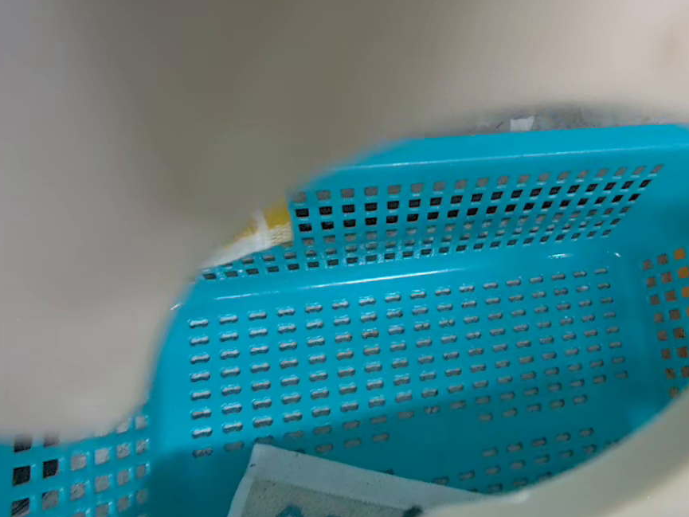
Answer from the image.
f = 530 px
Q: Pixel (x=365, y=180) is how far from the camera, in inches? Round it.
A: about 10 inches
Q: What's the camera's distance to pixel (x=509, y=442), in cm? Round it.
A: about 31 centimetres
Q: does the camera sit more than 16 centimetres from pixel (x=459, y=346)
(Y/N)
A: Y
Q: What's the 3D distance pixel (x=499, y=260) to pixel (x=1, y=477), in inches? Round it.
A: about 10 inches
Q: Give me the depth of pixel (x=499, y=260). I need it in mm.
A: about 324 millimetres
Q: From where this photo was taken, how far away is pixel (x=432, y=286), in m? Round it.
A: about 0.33 metres
